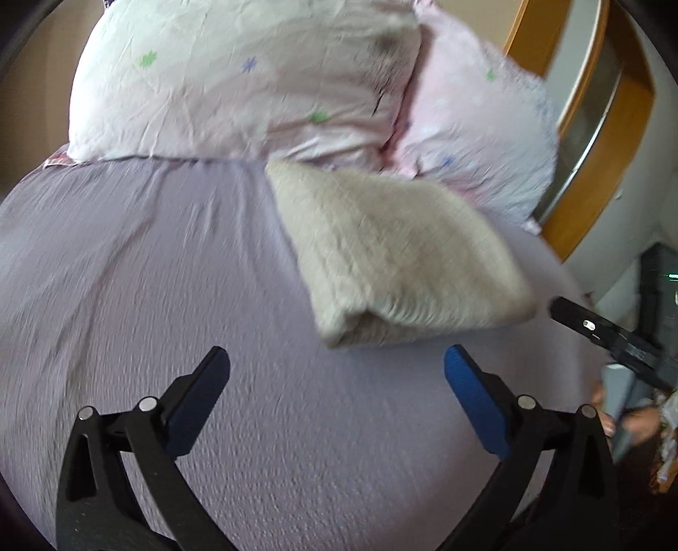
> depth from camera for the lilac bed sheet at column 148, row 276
around 147 mm
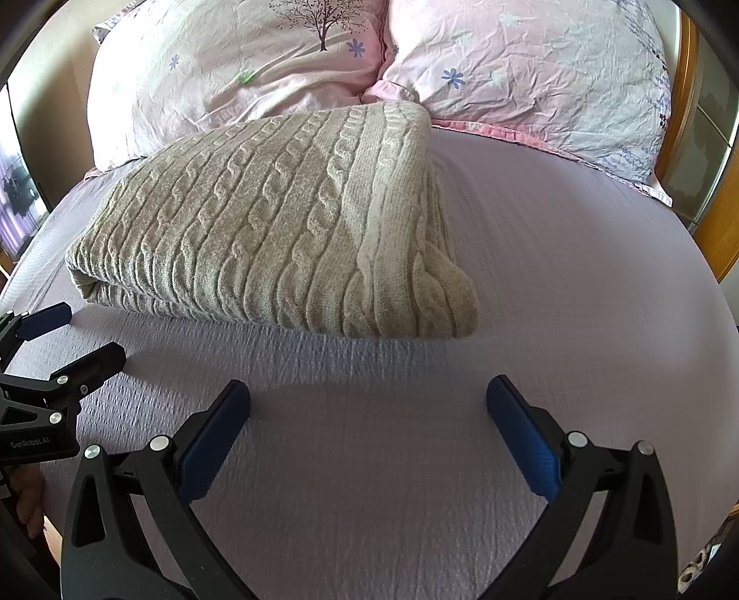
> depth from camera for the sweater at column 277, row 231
around 105 mm
